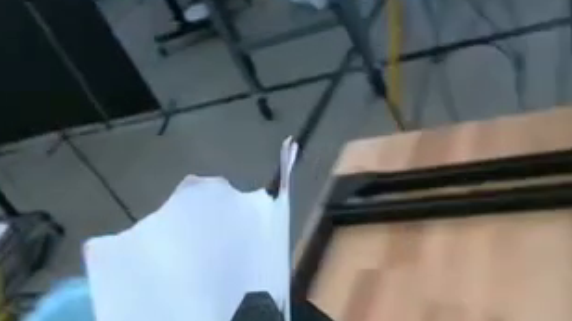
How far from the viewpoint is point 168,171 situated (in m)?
3.011

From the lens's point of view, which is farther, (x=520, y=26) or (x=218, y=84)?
(x=218, y=84)

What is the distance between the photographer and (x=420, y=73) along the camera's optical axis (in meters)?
2.777

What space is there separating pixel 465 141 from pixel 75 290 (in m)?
0.586

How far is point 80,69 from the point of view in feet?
11.826

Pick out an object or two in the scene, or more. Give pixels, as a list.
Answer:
- white paper sheet (188, 277)

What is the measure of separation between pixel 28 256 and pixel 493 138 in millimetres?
2605

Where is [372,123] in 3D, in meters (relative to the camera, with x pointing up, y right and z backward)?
(0.148, 0.351, -2.567)

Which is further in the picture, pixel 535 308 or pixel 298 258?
pixel 298 258

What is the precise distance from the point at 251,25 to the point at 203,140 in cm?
61.8

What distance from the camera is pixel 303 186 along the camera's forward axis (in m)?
2.405

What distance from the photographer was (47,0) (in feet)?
11.110

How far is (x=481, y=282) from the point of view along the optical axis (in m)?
0.582

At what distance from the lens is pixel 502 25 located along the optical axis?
2671 millimetres

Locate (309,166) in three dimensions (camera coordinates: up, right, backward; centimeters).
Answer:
(-2.7, 8.9, -250.5)

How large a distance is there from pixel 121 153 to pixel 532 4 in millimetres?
2208

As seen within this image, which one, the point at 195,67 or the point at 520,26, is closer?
the point at 520,26

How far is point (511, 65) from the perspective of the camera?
2484mm
